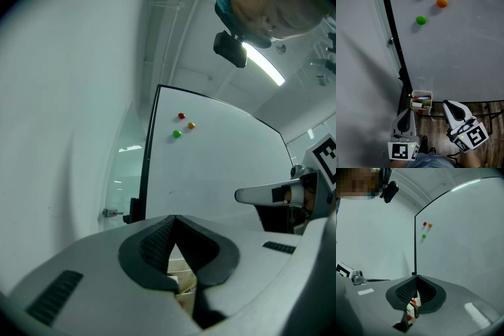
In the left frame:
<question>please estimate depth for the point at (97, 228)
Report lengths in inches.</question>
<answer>24.2 in</answer>
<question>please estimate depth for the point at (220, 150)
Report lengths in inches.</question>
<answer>13.7 in</answer>
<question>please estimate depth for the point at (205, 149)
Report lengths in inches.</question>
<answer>13.3 in</answer>
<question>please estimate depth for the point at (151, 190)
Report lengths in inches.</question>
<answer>10.3 in</answer>
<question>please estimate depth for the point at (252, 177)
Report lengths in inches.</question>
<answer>13.3 in</answer>
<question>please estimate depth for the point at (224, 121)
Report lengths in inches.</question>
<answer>16.6 in</answer>
